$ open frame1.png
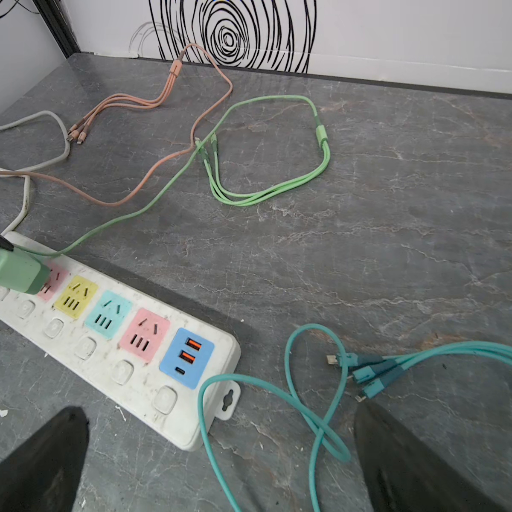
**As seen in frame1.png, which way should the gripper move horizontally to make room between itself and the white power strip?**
Right

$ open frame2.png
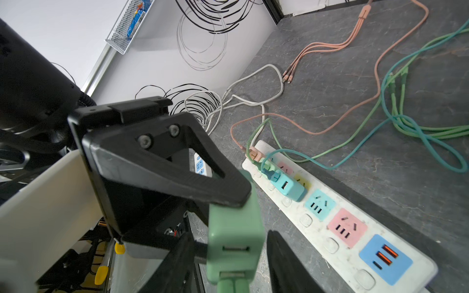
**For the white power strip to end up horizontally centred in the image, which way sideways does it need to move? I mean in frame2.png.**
Left

